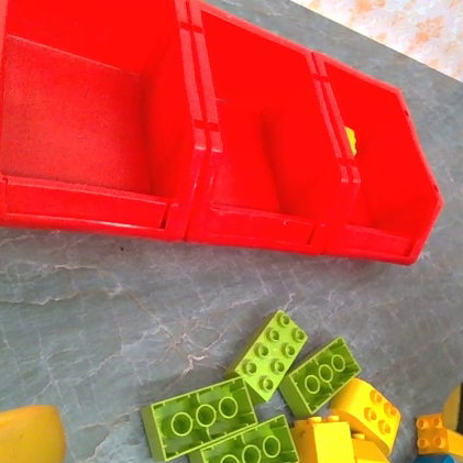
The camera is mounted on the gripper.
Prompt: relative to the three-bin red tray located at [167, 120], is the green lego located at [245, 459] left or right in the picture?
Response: right

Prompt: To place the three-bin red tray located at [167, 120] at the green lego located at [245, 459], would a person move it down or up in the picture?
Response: down

